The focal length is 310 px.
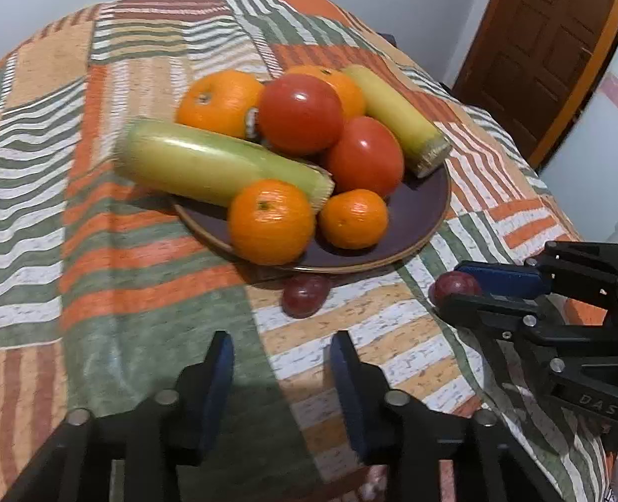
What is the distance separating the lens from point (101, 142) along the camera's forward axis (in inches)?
7.26

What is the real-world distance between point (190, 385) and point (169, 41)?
39.1cm

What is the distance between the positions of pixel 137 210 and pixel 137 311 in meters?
0.06

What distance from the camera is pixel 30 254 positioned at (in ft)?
0.44

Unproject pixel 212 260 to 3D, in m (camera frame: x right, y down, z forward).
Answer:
(-0.049, 0.005, 0.151)

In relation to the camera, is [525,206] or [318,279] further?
[525,206]

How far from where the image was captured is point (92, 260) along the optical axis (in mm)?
133

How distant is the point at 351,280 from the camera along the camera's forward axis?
16.0cm

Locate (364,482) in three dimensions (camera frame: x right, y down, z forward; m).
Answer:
(0.024, 0.092, 0.096)

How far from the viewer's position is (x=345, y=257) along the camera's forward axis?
0.15 m

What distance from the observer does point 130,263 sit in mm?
140

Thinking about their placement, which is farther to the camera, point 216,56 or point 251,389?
point 216,56

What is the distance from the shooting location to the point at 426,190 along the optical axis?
0.643 feet

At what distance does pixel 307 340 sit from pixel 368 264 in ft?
0.15

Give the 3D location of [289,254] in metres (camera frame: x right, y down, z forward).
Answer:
(-0.008, 0.002, 0.131)

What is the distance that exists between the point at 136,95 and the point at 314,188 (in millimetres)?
228

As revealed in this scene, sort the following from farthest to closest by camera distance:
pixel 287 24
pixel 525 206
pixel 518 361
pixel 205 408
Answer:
pixel 287 24 > pixel 525 206 > pixel 518 361 > pixel 205 408

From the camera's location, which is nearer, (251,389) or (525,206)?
(251,389)

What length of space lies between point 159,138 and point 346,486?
0.579ft

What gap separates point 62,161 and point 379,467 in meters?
0.29

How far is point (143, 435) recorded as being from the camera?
56 millimetres

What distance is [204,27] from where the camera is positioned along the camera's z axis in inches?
12.39

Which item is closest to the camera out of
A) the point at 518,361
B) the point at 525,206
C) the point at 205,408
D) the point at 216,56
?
the point at 205,408
